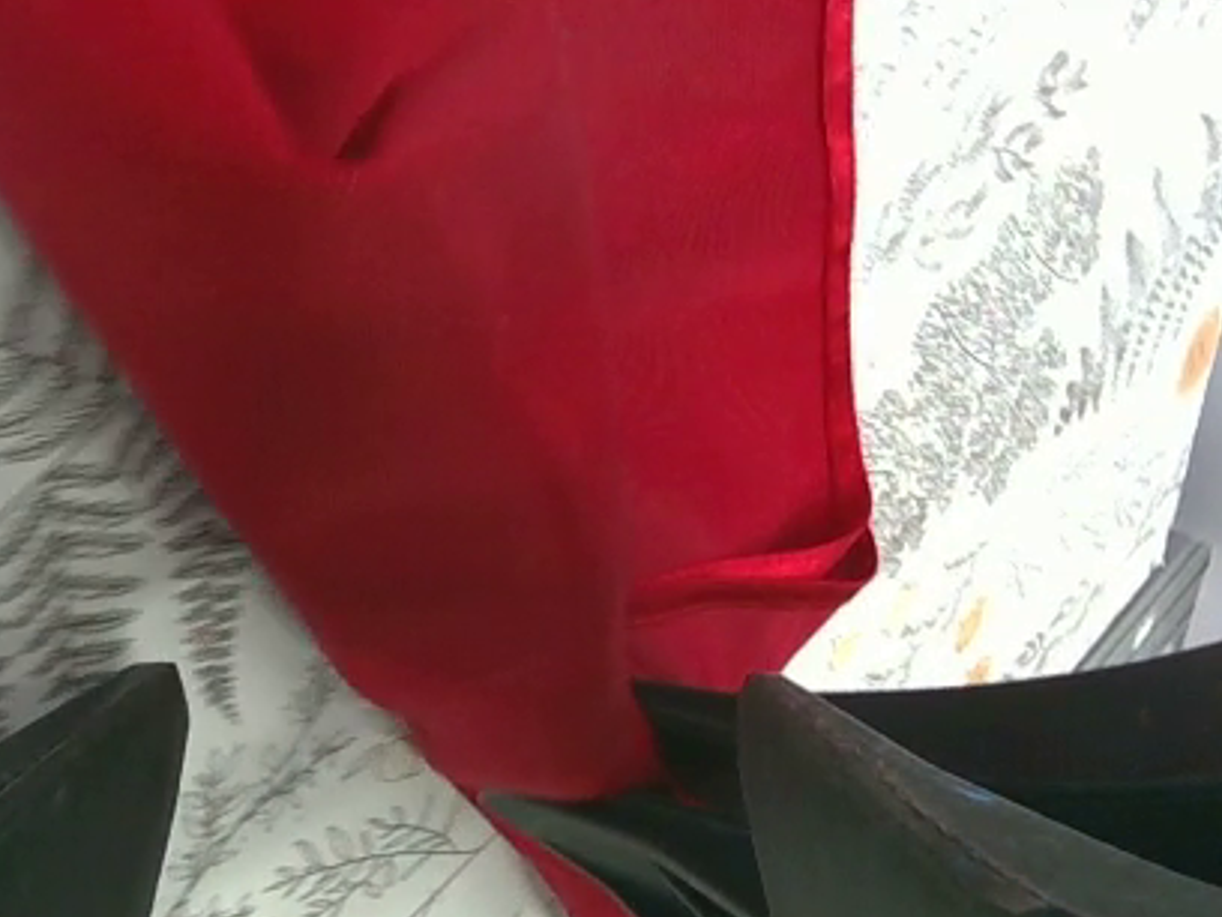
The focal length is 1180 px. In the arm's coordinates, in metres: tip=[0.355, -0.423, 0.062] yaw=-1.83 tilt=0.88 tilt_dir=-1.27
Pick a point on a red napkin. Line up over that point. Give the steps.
Red napkin: at (420, 145)
Where the gripper would land: (315, 617)
Gap right in the image ≈ 0.016 m
Gap up in the image ≈ 0.063 m
Image right, in the arm's axes = (cos(yaw), sin(yaw)) = (cos(-1.83), sin(-1.83)) = (-0.256, -0.967)
Image up, in the arm's axes = (-sin(yaw), cos(yaw)) = (0.967, -0.256)
Move = gap right × image right + gap up × image up = 0.016 × (-0.256, -0.967) + 0.063 × (0.967, -0.256) = (0.057, -0.032) m
Goal = tip + move = (0.355, -0.423) + (0.057, -0.032) = (0.412, -0.455) m
Length of the move = √(0.057² + (-0.032)²) = 0.065 m
Already lined up (within 0.02 m)? 0.065 ≥ 0.02, so no
